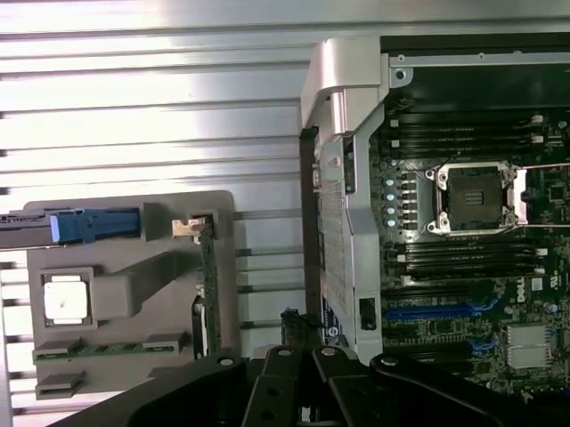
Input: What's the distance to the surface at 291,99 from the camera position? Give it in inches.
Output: Around 14.7 in
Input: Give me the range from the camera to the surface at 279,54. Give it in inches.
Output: Around 14.7 in
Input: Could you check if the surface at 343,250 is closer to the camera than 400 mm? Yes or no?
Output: Yes
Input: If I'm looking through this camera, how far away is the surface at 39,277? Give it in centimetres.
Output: Around 35.2 cm
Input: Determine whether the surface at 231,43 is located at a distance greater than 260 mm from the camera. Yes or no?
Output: Yes
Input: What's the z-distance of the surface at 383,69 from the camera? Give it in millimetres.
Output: Around 211 mm
